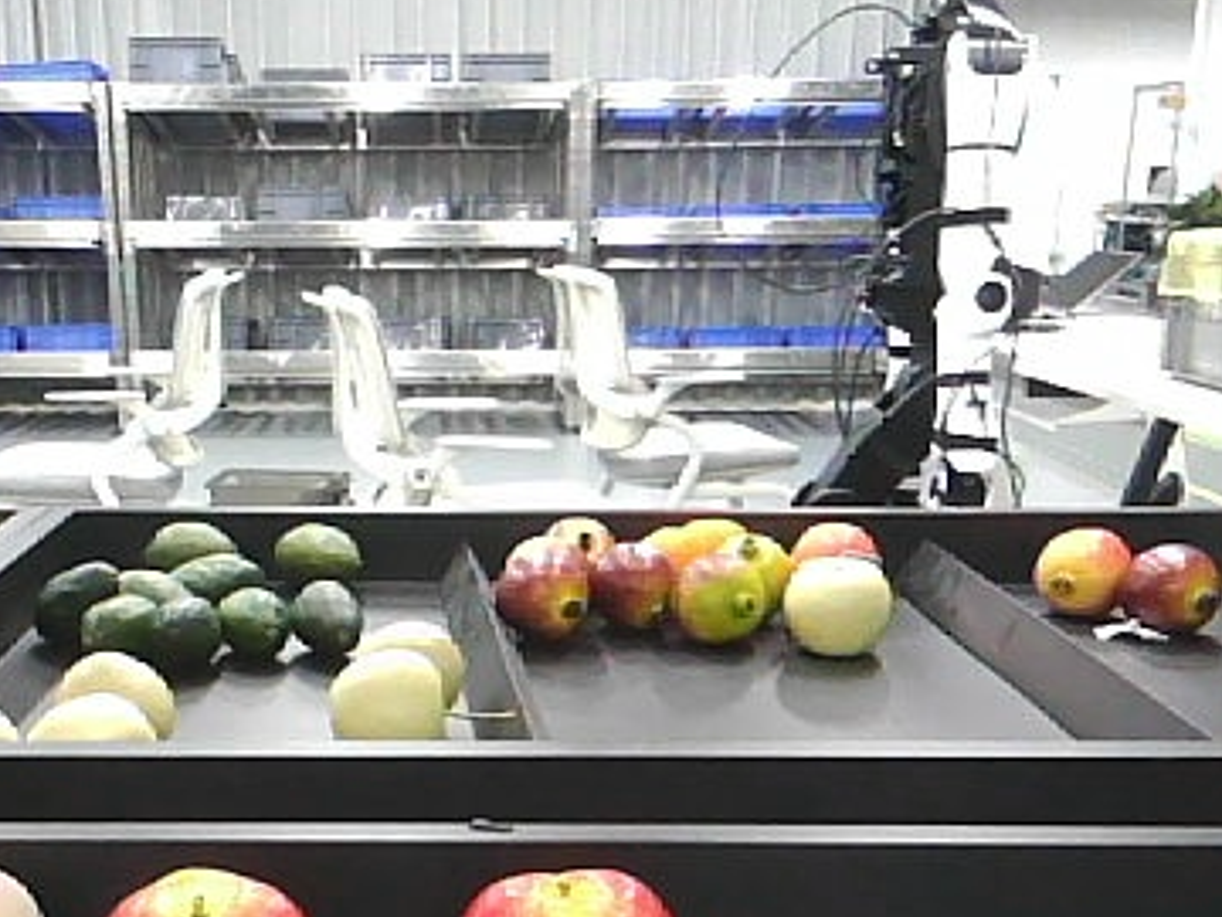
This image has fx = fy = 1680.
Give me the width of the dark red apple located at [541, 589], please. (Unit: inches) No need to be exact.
around 3 in
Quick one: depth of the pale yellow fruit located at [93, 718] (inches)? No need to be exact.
around 38 in
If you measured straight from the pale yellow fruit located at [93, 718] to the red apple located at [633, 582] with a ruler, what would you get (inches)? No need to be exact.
around 22 in
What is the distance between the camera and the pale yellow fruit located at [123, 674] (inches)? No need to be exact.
around 42 in
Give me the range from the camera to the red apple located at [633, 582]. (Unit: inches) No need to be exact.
around 55 in
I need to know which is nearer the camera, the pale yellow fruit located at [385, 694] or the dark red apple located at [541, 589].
the pale yellow fruit
